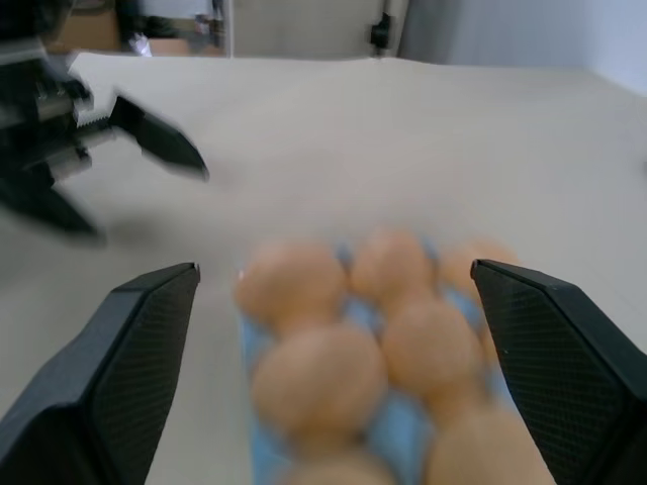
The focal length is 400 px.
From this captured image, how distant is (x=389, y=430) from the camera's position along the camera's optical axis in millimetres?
139

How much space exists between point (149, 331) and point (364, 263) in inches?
5.42

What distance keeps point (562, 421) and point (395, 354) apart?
0.09 metres

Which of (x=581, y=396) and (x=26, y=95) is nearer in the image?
(x=581, y=396)

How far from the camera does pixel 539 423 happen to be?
7.3 centimetres

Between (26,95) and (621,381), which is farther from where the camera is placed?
(26,95)

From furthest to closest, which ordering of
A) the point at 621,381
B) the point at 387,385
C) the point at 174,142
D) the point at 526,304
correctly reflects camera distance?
the point at 174,142 → the point at 387,385 → the point at 526,304 → the point at 621,381

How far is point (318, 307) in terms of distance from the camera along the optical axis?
0.17 metres

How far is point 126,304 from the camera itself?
7.1 cm

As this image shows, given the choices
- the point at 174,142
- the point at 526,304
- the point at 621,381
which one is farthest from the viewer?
the point at 174,142

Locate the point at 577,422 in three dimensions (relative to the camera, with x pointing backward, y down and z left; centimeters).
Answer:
(-6.3, 2.9, -4.2)

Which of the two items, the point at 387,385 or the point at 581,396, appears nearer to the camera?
the point at 581,396

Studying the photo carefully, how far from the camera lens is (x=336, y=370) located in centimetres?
14.1

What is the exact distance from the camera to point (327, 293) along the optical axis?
0.592 ft

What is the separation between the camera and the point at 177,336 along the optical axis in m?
0.09

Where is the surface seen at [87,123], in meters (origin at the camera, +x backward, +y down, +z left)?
(-0.230, -0.069, 0.134)

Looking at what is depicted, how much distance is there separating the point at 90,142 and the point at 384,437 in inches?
8.66

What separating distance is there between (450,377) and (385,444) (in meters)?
0.03

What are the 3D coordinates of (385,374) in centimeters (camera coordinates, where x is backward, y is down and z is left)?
(-15.1, 5.0, -2.6)

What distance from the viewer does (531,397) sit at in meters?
0.08

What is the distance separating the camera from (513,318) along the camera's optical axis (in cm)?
8.4

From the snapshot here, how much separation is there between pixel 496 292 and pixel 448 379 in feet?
0.21

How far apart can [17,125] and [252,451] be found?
0.594 ft
